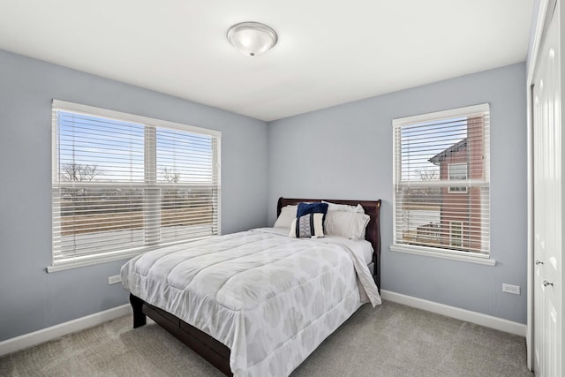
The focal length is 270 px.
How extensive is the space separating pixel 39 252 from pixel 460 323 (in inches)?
157

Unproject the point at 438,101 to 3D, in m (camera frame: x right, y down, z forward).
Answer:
(1.69, -0.94, 2.98)

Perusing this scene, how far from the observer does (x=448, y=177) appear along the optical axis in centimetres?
293

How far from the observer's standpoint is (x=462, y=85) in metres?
2.82

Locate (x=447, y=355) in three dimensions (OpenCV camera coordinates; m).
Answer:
(1.32, 1.34, 2.20)

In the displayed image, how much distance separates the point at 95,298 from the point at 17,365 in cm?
72

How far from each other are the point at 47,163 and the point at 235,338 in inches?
92.3

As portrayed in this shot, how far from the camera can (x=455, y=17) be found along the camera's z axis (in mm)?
1880

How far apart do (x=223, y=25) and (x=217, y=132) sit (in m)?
2.03

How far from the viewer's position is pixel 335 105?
3793 millimetres

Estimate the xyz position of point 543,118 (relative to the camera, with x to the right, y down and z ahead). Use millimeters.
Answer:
(1430, -382, 1507)

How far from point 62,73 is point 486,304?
4.60m

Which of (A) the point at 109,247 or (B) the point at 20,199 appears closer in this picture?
(B) the point at 20,199

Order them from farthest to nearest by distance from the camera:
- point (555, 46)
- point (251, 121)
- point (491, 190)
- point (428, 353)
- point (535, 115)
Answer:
point (251, 121) → point (491, 190) → point (428, 353) → point (535, 115) → point (555, 46)

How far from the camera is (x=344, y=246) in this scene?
286cm

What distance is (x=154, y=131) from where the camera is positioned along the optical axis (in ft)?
10.7

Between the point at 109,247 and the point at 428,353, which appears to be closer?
the point at 428,353

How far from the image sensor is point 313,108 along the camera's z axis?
3.93m

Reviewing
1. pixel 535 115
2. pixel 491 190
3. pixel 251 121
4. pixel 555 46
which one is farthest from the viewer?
pixel 251 121

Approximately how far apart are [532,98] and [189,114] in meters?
3.44

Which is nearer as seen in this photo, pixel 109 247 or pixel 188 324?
pixel 188 324

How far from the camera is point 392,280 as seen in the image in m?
3.28

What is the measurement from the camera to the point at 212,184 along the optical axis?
3.89 m
